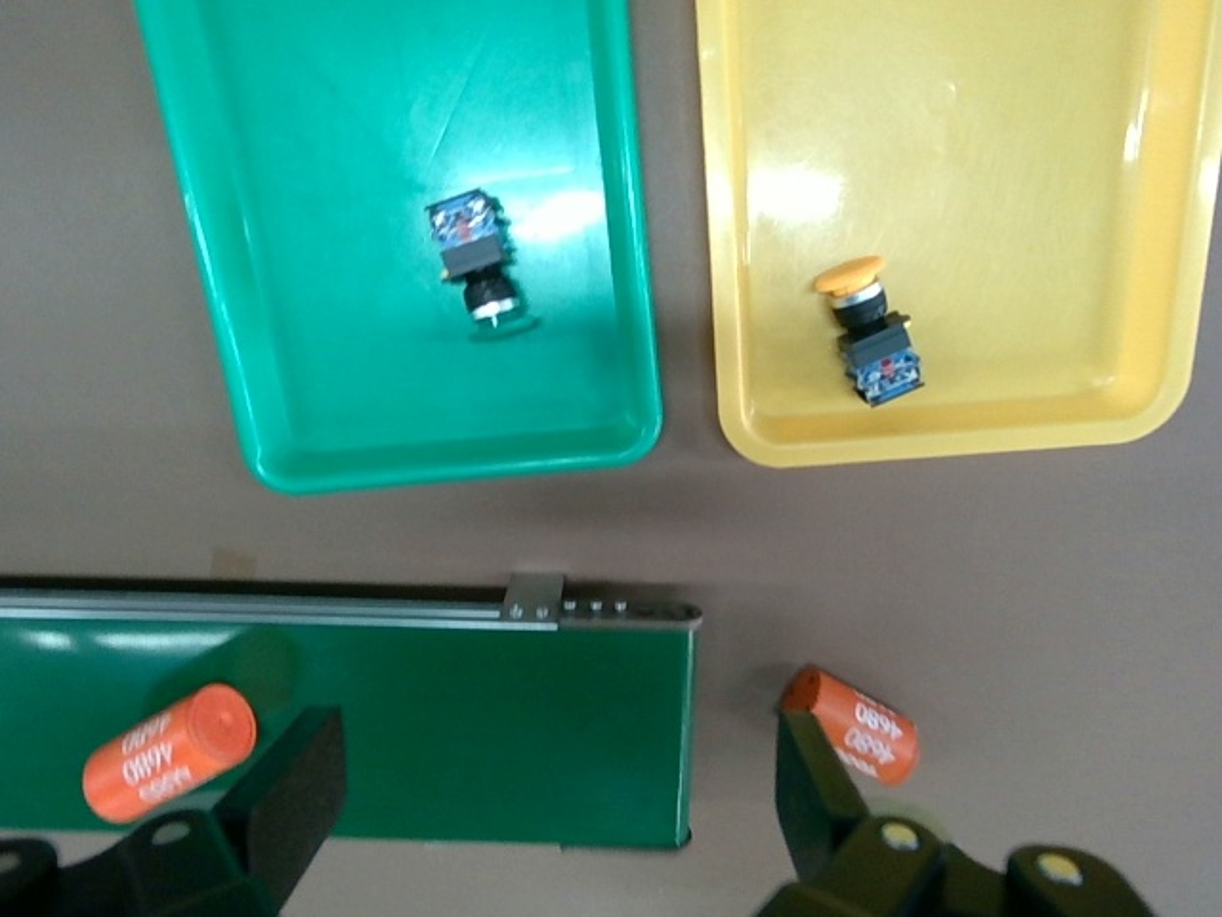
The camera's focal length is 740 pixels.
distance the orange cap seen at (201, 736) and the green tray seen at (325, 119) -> 35.4 centimeters
